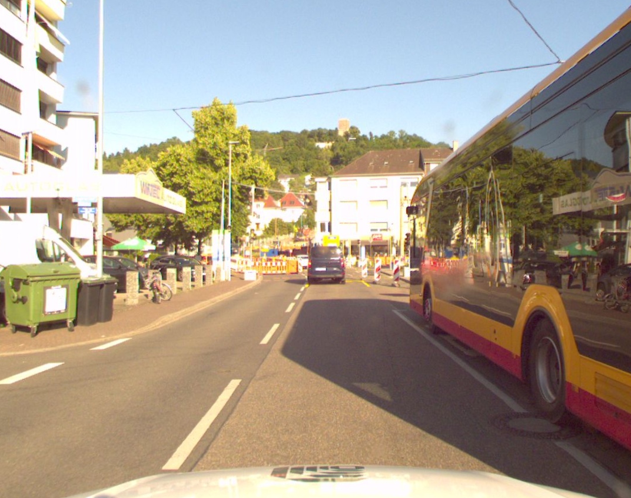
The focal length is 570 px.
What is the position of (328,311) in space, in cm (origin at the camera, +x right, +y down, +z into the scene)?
(34, 168, 1551)

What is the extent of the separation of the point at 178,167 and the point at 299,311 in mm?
30692

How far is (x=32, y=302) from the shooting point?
36.4 ft

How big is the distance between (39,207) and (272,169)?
23.2m

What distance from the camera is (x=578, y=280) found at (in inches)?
175

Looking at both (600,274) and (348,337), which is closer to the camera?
(600,274)

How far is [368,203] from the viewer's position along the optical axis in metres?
78.9

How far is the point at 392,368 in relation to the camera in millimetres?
7529

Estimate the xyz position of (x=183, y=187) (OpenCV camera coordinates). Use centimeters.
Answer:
(-1052, -477, 4516)

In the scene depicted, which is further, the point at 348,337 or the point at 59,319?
the point at 59,319

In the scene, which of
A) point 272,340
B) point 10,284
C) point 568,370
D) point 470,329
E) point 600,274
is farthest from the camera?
point 10,284

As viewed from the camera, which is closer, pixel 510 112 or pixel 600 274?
pixel 600 274

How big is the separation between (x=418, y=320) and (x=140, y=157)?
58.7 m

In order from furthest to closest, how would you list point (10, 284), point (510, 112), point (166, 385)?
point (10, 284), point (166, 385), point (510, 112)

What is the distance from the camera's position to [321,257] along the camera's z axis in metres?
28.6

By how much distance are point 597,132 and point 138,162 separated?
6641 cm

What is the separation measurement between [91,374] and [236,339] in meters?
3.35

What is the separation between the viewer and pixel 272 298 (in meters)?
20.6

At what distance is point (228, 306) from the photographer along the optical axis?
18405 millimetres

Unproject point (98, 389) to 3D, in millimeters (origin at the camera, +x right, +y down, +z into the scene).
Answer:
(-2498, 1589, 6504)

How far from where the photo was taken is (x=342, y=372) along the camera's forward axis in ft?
24.1

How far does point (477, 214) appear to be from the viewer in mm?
13588

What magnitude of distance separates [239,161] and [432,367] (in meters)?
40.7
